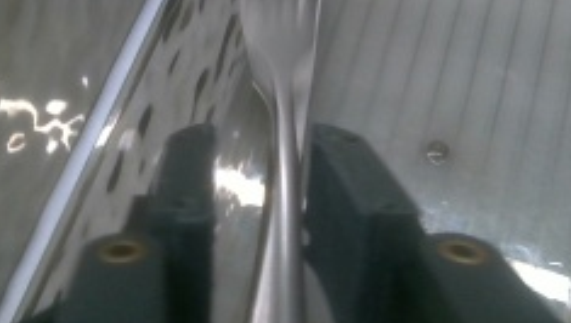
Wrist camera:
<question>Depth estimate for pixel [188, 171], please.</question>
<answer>Approximately 8.8cm.</answer>
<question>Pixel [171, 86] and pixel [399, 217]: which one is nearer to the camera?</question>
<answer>Pixel [399, 217].</answer>
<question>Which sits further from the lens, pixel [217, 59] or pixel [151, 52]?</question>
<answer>Pixel [217, 59].</answer>
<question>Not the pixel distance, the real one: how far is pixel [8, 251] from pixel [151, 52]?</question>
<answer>Approximately 9.8cm.</answer>
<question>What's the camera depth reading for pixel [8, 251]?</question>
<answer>Approximately 17.0cm.</answer>
